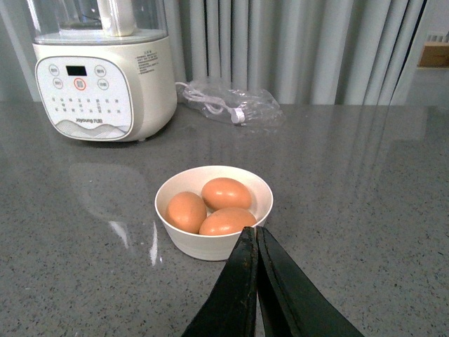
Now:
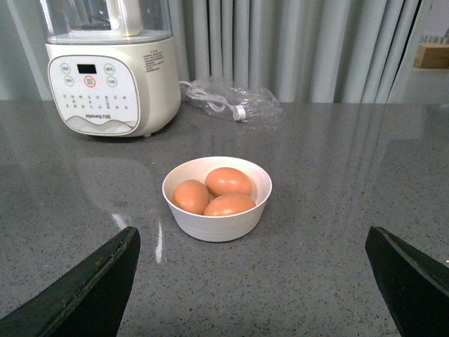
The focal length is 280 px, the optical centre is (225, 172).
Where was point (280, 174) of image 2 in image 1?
[281, 183]
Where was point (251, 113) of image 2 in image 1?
[250, 116]
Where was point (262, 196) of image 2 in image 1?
[263, 211]
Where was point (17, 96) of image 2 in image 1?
[7, 97]
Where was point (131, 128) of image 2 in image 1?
[124, 133]
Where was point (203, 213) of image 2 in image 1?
[198, 230]
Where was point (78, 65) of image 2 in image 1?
[68, 67]
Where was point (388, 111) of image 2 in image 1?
[391, 113]
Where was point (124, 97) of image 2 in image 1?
[116, 101]
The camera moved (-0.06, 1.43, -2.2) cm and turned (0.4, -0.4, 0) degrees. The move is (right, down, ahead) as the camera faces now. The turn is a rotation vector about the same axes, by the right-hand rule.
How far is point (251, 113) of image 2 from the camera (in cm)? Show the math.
Match in image 1: (250, 116)
Lens distortion: small
Corrected for the turn = (250, 116) rotated by (-0.4, 0.4, 0) degrees = (252, 118)
Disparity in y = 118 - 113 = 5 px, too small to triangulate
Depth ≈ 59.1 cm
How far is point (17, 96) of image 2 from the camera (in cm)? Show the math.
Match in image 1: (7, 97)
Lens distortion: small
Corrected for the turn = (7, 97) rotated by (-0.4, 0.4, 0) degrees = (11, 99)
Disparity in x = 11 - 17 = -6 px, too small to triangulate
Depth ≈ 77.1 cm
